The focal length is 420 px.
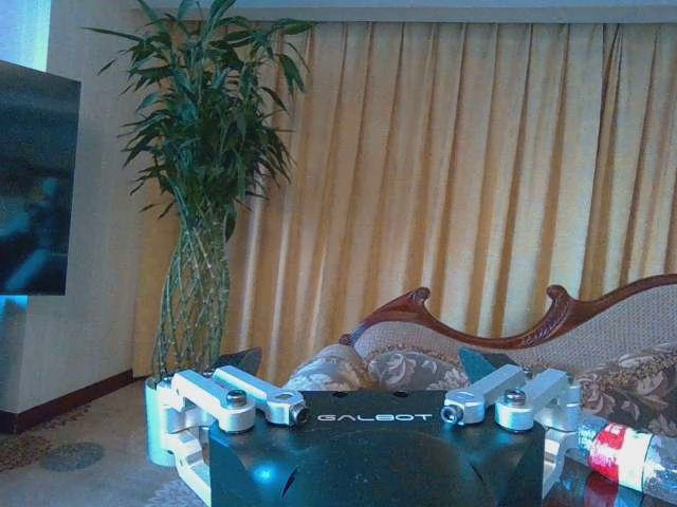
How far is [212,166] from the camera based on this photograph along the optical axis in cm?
177.5

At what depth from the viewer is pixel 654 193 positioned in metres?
2.17

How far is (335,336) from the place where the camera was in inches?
97.74

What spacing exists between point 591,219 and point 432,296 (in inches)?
36.75

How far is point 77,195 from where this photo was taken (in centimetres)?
217.5

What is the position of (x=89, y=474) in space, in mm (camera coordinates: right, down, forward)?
(-1043, 899, 1717)

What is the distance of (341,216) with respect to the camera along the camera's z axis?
8.057 feet

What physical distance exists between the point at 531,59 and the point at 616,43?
0.43 meters

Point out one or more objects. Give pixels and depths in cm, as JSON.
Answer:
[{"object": "floral sofa", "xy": [593, 359], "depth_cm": 163.3}, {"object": "tall potted plant", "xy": [206, 158], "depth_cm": 179.8}, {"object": "golden curtains", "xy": [455, 169], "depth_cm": 232.6}]

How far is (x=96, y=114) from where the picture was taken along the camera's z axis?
222.9cm

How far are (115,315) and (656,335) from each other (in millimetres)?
2765

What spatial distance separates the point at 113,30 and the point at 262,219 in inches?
50.74

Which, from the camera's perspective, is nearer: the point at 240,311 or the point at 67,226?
the point at 67,226

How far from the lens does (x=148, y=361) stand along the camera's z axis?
2661 mm

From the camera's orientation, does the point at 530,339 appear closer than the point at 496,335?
Yes

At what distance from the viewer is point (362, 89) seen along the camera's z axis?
2.42 meters

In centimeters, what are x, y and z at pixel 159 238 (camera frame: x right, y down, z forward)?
(-115.9, -13.4, 266.0)
